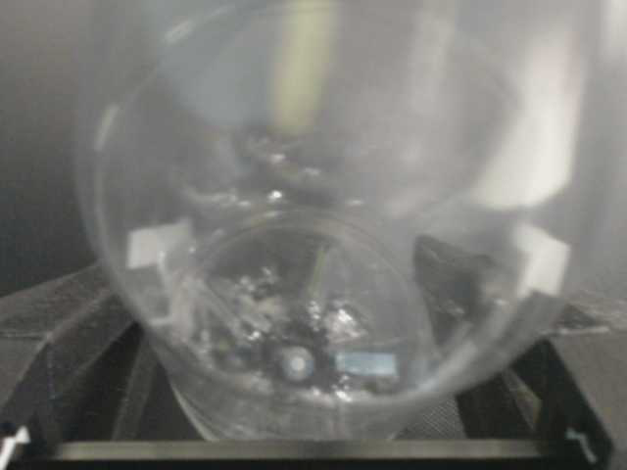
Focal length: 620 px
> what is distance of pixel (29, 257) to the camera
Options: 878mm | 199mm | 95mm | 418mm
199mm
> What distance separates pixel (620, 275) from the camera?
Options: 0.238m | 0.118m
0.238m
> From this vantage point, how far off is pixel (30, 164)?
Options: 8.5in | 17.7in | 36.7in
8.5in
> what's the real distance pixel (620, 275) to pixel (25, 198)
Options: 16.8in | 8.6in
8.6in
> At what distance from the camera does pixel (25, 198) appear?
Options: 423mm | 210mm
210mm
